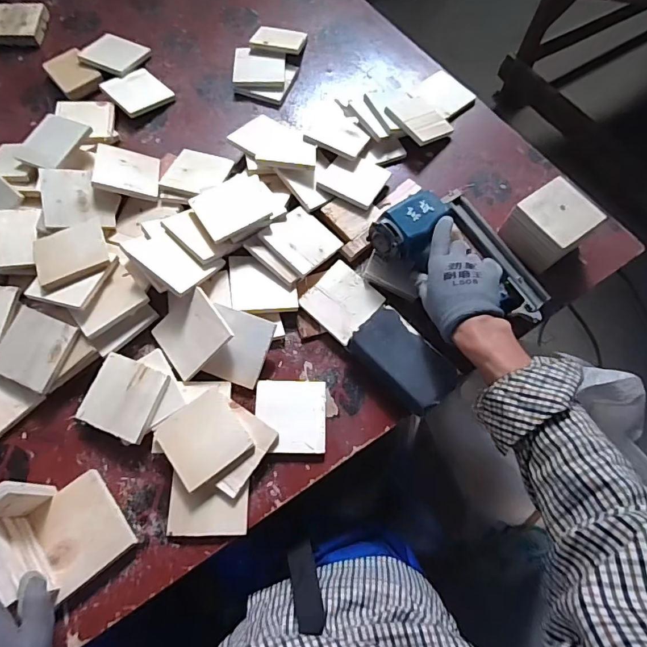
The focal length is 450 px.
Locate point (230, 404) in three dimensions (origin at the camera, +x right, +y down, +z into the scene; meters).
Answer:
(-0.115, 0.101, 0.555)

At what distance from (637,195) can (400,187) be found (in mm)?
1024

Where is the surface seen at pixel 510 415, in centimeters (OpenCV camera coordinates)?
(18.2, 9.0, 43.5)

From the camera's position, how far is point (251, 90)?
0.77m

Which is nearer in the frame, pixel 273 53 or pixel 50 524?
pixel 50 524

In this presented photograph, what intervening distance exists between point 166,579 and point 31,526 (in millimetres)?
160

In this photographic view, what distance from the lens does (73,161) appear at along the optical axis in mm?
646

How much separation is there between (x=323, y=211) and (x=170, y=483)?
425mm

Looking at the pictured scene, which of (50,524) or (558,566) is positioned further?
(50,524)

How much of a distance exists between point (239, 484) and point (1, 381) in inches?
12.98

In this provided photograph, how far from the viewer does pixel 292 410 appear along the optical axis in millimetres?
565

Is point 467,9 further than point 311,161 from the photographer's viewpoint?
Yes

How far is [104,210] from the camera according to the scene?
64.3 cm

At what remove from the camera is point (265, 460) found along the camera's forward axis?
548mm

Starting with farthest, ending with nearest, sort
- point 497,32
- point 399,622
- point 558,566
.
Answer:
1. point 497,32
2. point 399,622
3. point 558,566

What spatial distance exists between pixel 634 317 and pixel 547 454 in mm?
1202

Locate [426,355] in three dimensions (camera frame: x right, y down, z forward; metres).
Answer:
(0.133, 0.042, 0.576)

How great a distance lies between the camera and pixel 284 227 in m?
0.64

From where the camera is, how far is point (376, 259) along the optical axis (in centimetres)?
61.9

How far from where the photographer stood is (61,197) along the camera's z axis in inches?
24.52

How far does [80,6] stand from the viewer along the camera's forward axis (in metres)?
0.84

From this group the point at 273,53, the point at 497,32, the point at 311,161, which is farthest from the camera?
the point at 497,32

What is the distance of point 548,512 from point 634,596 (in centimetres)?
11.7
